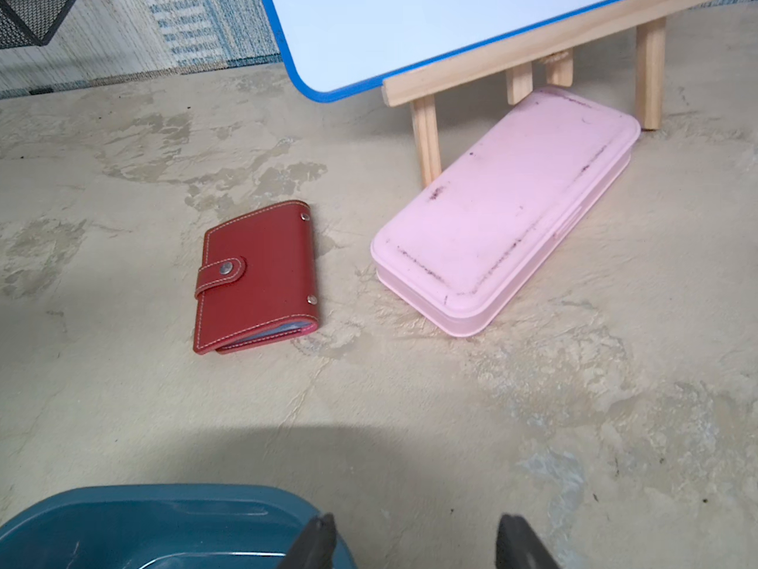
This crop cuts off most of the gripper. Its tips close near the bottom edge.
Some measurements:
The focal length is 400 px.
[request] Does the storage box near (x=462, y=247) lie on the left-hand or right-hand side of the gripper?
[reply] Right.
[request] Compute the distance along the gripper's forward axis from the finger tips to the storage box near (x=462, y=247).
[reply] 17.0 cm.
